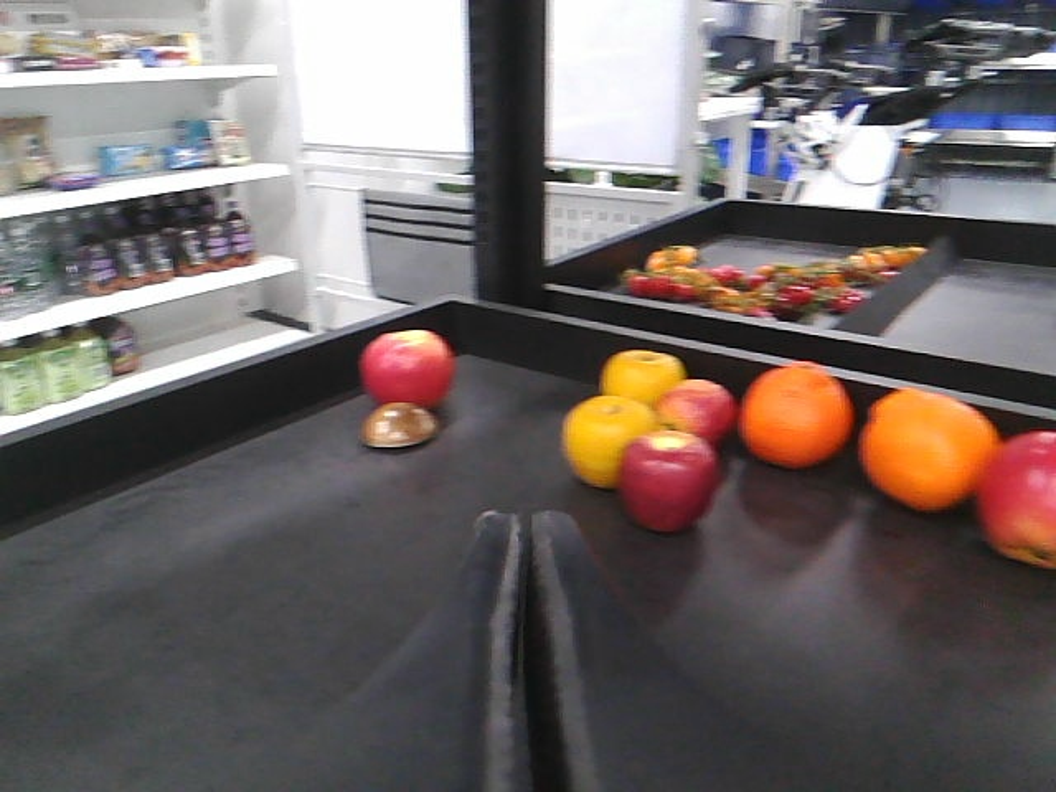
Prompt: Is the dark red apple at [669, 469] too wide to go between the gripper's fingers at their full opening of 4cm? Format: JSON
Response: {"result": true}

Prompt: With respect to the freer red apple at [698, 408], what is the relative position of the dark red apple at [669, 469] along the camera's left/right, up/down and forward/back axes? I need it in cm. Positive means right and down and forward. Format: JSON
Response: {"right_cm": -4.9, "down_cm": 4.0, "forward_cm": -12.5}

